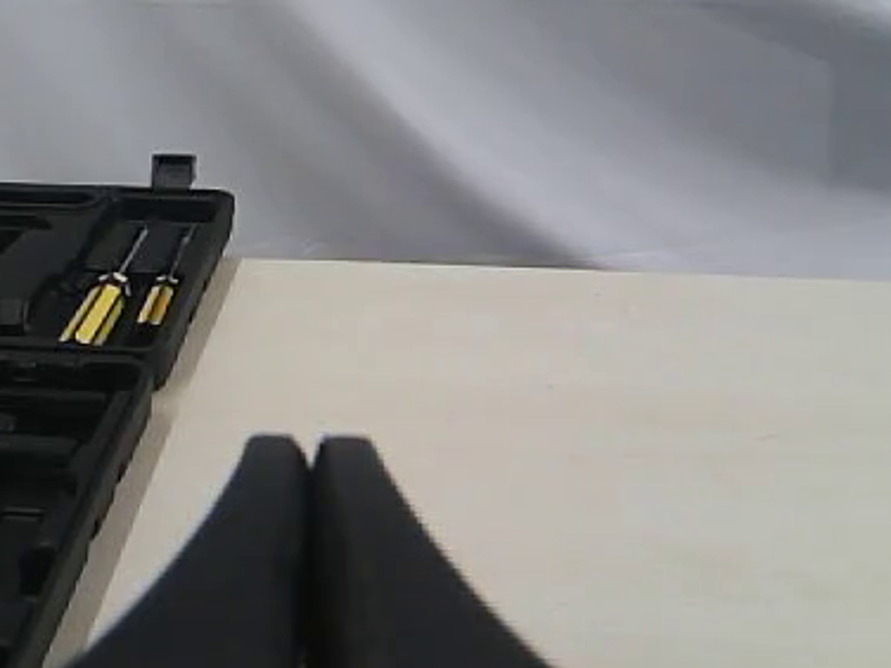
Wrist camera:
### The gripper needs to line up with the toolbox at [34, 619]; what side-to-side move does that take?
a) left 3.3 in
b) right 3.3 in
a) left 3.3 in

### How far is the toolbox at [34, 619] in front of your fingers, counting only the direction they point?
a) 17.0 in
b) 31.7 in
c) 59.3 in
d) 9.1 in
d) 9.1 in

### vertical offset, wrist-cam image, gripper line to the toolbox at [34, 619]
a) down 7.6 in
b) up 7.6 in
a) down 7.6 in

